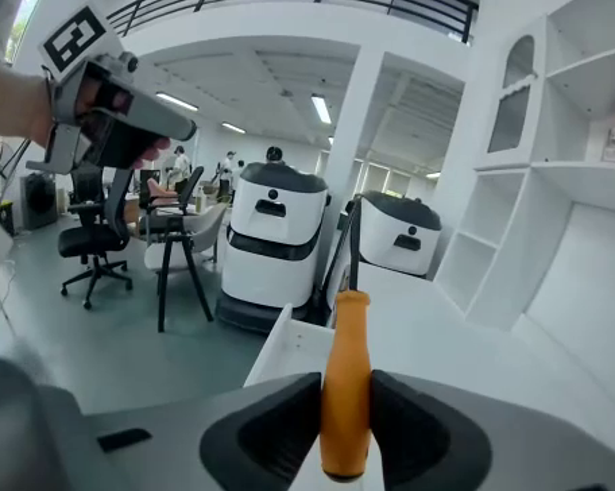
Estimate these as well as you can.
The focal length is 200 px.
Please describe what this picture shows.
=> A gripper holds a tool with an orange handle in front of white furniture, while a hand holds a second gripper device at the upper left and chairs, white-and-black machines and people appear in the background.
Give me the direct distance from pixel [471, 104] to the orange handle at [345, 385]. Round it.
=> It's about 196 centimetres.
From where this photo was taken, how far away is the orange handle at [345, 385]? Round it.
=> It's about 9 centimetres away.
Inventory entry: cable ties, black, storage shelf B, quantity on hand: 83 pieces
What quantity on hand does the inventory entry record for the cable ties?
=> 83 pieces
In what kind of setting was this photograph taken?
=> An indoor office or workshop space
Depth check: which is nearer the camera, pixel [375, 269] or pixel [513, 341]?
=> Pixel [513, 341], it seems.
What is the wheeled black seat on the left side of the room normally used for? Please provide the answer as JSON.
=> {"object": "office chair", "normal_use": "sitting at a desk or workstation"}
